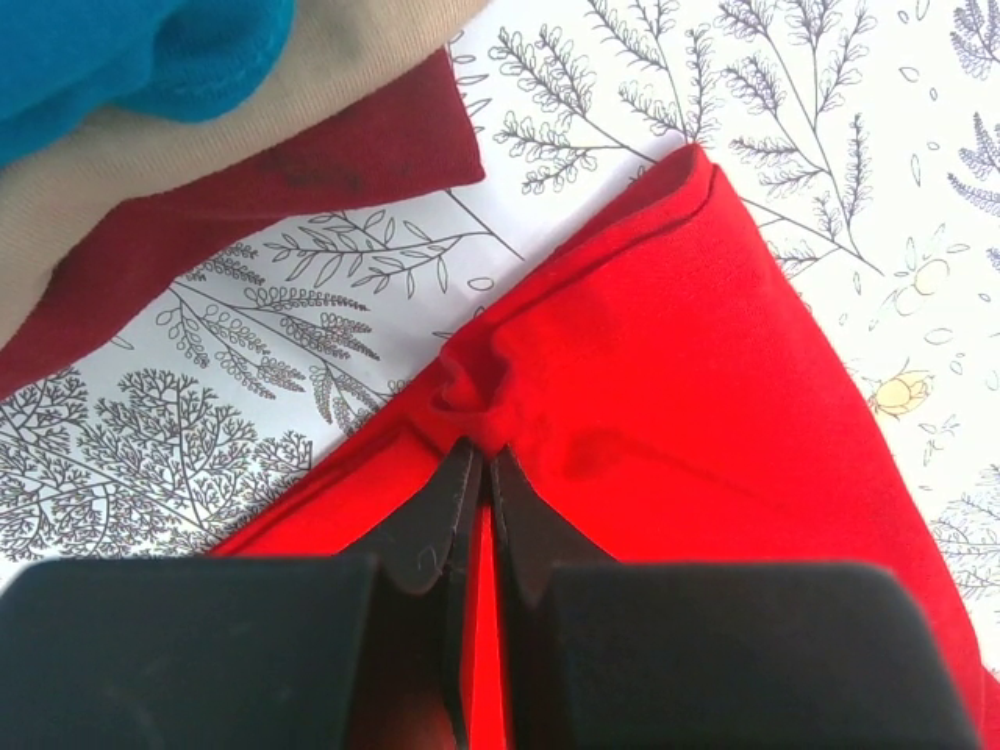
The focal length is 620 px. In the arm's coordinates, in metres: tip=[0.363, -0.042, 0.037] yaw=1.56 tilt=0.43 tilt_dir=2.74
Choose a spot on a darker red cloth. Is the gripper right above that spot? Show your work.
Darker red cloth: pixel (400, 144)
Where the gripper would land: (469, 410)
Gap right in the image ~ -0.016 m
Gap up in the image ~ 0.072 m
Image right, in the arm's axes = (cos(yaw), sin(yaw)) = (cos(1.56), sin(1.56)) = (0.011, 1.000)
Image up, in the arm's axes = (-sin(yaw), cos(yaw)) = (-1.000, 0.011)
Move = gap right * image right + gap up * image up = -0.016 * (0.011, 1.000) + 0.072 * (-1.000, 0.011) = (-0.072, -0.015) m
New position = tip + move = (0.363, -0.042) + (-0.072, -0.015) = (0.291, -0.057) m
Length of the move = sqrt((-0.072)**2 + (-0.015)**2) = 0.074 m
Lined up (within 0.02 m)? 0.074 >= 0.02, so no
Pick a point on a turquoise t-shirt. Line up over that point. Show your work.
Turquoise t-shirt: pixel (182, 61)
Where the gripper would land: (469, 410)
Gap right in the image ~ -0.042 m
Gap up in the image ~ 0.086 m
Image right, in the arm's axes = (cos(yaw), sin(yaw)) = (cos(1.56), sin(1.56)) = (0.011, 1.000)
Image up, in the arm's axes = (-sin(yaw), cos(yaw)) = (-1.000, 0.011)
Move = gap right * image right + gap up * image up = -0.042 * (0.011, 1.000) + 0.086 * (-1.000, 0.011) = (-0.086, -0.041) m
New position = tip + move = (0.363, -0.042) + (-0.086, -0.041) = (0.277, -0.083) m
Length of the move = sqrt((-0.086)**2 + (-0.041)**2) = 0.095 m
Already lined up (within 0.02 m)? 0.095 >= 0.02, so no
